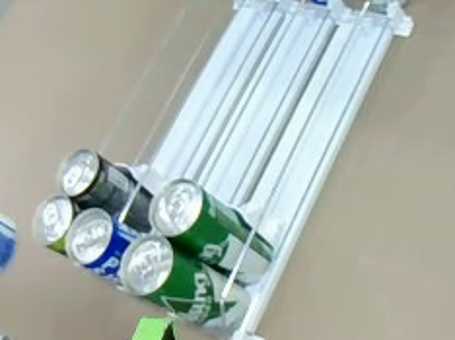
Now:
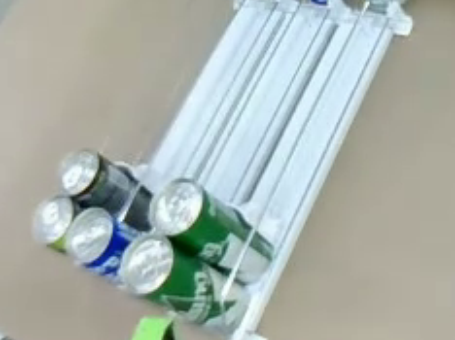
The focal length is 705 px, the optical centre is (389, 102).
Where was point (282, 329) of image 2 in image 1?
[283, 330]
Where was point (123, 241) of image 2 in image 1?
[122, 242]
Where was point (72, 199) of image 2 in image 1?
[72, 199]
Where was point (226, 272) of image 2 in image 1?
[226, 273]
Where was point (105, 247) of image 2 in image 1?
[105, 248]
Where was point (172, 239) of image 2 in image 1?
[171, 240]
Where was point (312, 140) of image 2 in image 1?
[312, 141]
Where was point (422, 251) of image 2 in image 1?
[423, 252]
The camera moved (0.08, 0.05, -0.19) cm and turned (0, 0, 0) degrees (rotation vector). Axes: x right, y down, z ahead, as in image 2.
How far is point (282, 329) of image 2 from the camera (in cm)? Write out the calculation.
Same point in image 1: (283, 330)
Lens distortion: too large to triangulate
Depth: about 62.0 cm
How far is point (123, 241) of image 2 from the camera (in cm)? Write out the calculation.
Same point in image 1: (122, 242)
Lens distortion: too large to triangulate
Depth: about 56.8 cm
